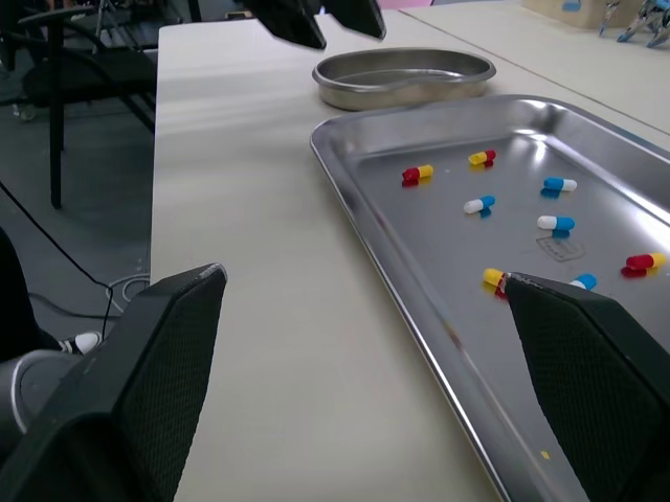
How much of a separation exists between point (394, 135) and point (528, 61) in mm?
288

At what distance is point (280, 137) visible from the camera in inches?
12.64

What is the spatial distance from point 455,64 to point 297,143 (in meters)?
0.229

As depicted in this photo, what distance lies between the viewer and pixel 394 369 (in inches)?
6.32

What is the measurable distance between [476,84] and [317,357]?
31.0 centimetres

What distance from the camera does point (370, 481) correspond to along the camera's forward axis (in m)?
0.130

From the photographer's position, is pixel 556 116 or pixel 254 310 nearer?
pixel 254 310

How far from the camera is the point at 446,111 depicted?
0.313m

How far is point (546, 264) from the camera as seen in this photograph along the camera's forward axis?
21.0 cm

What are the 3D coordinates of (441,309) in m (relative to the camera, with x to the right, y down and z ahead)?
(0.049, 0.024, 0.184)

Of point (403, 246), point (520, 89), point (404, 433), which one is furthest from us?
point (520, 89)

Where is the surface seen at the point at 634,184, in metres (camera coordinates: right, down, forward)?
(0.198, -0.047, 0.260)

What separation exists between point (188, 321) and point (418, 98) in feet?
1.128

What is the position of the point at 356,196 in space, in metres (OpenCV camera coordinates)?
(0.013, -0.033, 0.223)

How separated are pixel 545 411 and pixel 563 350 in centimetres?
1.7

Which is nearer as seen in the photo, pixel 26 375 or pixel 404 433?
pixel 404 433

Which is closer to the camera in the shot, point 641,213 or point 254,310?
point 254,310

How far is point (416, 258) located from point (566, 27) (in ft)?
1.969

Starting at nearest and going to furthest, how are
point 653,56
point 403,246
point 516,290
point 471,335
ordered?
1. point 516,290
2. point 471,335
3. point 403,246
4. point 653,56

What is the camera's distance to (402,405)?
0.149 m

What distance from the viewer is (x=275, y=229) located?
0.232m

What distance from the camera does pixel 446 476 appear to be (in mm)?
130

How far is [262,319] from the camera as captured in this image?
182 millimetres
